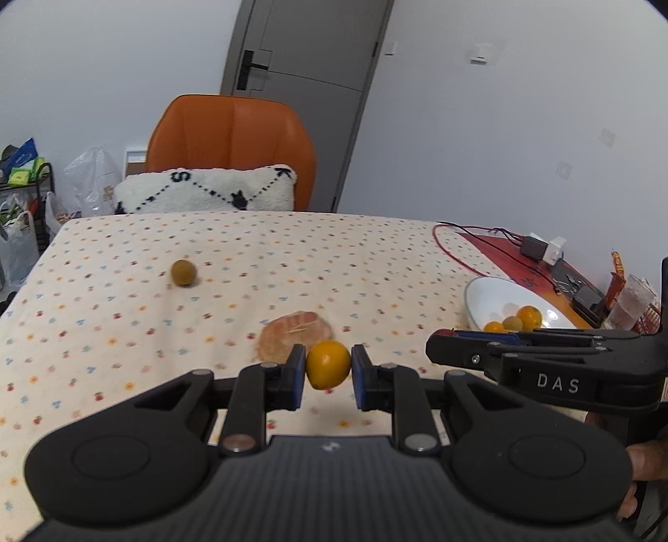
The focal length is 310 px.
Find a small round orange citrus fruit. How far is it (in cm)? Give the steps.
Position in the image: (328, 360)
Endpoints: (328, 340), (328, 389)
Apparent span = 389 − 340 = 49 px
True span ≈ 2.3 cm
Distance = focal length × true span ÷ apparent span = 310 × 2.3 ÷ 49 = 14.6 cm
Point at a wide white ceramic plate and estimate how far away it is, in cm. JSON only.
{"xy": [490, 298], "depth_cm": 36.8}
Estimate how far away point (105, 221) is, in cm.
34.9
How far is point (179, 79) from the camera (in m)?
1.255
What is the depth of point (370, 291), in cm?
35.7
